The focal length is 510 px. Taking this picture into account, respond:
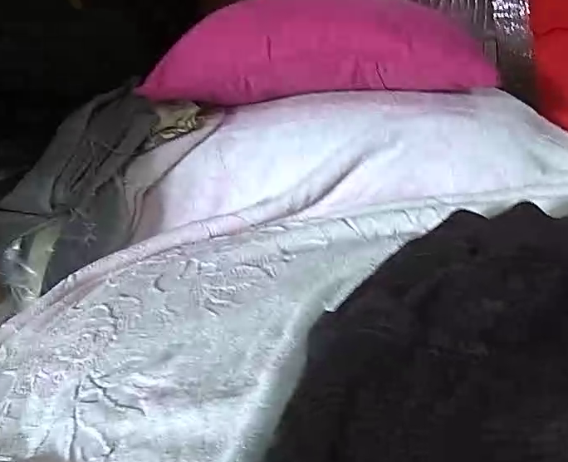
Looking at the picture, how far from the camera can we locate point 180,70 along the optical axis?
61.8 centimetres

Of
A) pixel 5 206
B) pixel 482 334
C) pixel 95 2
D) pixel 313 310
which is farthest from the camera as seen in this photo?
pixel 95 2

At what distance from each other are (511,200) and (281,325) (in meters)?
0.265

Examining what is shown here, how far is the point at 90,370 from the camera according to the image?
36.6 cm

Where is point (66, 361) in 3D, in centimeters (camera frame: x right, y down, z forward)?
(-18.4, 9.1, 38.8)

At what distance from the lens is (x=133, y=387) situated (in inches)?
13.00

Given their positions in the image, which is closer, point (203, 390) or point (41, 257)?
point (203, 390)

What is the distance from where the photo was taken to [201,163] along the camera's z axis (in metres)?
0.629

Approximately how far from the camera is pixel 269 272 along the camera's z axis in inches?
16.52

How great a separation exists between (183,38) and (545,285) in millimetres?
544

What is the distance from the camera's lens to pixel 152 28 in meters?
0.812

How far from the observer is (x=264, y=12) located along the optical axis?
61.8cm

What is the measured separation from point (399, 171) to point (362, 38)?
0.168 meters

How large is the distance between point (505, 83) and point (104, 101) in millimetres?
628

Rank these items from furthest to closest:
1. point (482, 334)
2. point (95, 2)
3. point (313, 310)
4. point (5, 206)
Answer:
1. point (95, 2)
2. point (5, 206)
3. point (313, 310)
4. point (482, 334)

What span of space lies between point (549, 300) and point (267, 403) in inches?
6.79

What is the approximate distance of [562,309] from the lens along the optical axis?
0.254m

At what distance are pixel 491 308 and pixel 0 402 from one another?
1.262ft

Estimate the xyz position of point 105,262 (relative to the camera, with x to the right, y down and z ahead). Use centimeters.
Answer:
(-19.3, 2.2, 52.7)

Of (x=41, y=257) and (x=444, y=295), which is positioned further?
(x=41, y=257)

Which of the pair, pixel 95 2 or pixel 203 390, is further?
pixel 95 2

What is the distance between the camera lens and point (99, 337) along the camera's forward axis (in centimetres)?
40.3

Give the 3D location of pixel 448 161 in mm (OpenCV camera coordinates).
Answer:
(168, -78, 524)
